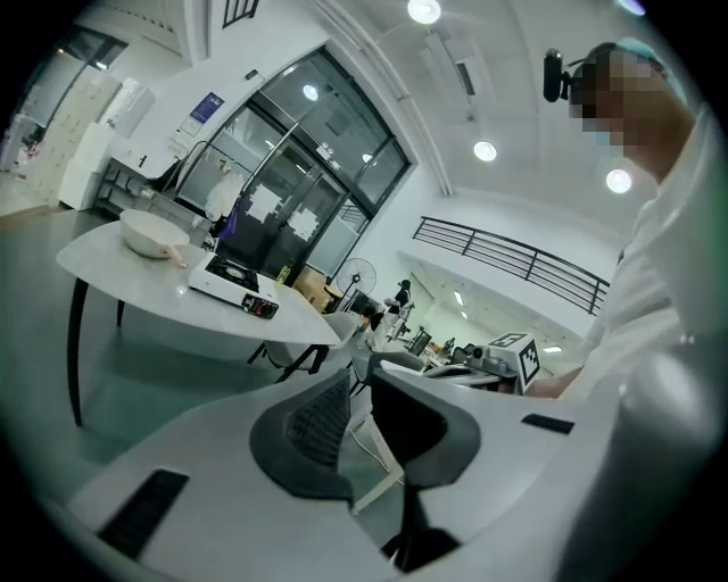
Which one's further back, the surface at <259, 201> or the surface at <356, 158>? The surface at <356, 158>.
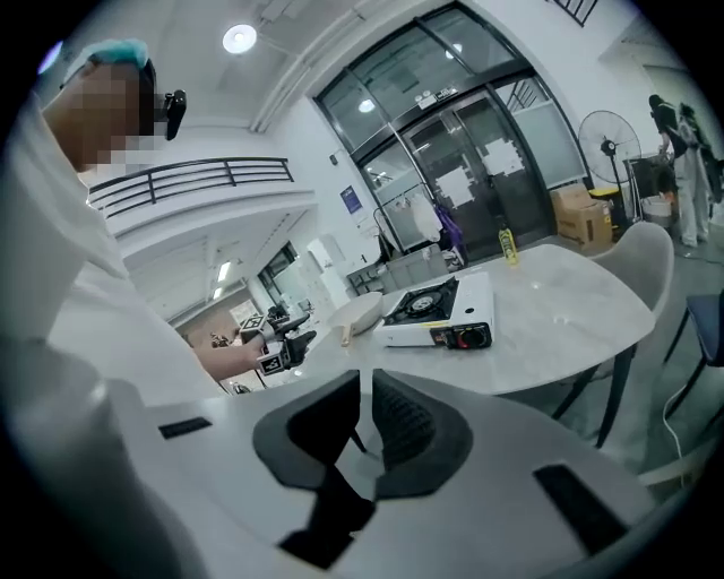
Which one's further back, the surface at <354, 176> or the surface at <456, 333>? The surface at <354, 176>.
